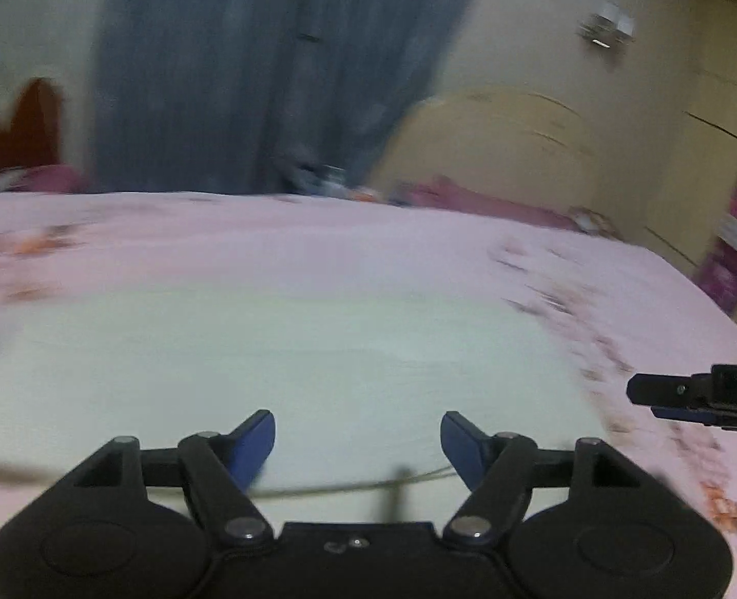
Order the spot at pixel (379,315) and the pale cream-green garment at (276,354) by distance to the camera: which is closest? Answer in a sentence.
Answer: The pale cream-green garment at (276,354) is nearer the lens.
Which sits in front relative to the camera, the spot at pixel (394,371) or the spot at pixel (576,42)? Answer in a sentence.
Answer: The closer one is the spot at pixel (394,371).
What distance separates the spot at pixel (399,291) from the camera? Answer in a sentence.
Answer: The spot at pixel (399,291) sits about 35.0 centimetres away.
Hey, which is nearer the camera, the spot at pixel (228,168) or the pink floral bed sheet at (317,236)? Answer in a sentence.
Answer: It's the pink floral bed sheet at (317,236).
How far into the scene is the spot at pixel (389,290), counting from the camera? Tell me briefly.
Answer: Somewhere near 34.8 centimetres.
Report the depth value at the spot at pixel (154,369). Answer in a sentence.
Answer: The camera is 20.9 centimetres from the spot at pixel (154,369).
